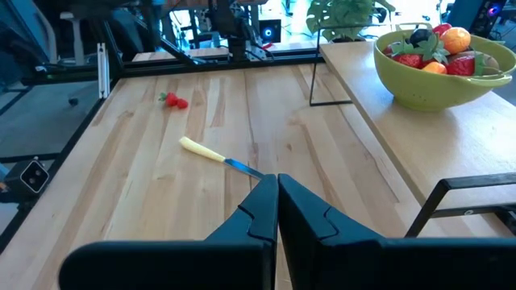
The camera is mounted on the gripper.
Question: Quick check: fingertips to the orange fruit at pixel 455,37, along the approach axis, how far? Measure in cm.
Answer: 21.8 cm

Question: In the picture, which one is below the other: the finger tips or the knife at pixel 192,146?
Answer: the finger tips

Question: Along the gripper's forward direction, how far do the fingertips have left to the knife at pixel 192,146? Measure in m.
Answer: 0.383 m

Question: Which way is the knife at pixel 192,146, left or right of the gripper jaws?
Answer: left

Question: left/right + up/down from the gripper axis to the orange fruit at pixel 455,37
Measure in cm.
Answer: right by 21.2 cm, up by 6.6 cm

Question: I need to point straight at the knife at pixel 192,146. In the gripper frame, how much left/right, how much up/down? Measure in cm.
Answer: left by 13.7 cm, down by 12.8 cm

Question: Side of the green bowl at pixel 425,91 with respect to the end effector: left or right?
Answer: right

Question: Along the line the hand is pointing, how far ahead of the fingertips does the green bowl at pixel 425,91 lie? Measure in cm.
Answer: 19.5 cm

